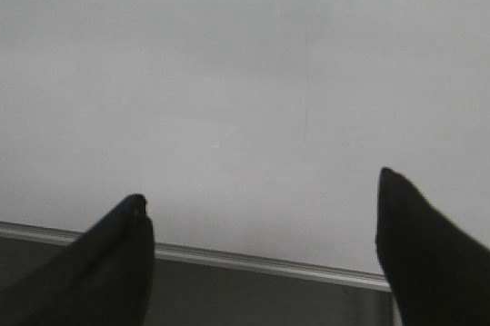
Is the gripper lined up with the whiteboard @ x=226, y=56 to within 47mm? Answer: yes
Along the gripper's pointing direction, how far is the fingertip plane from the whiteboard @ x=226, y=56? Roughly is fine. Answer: Close to 223mm.
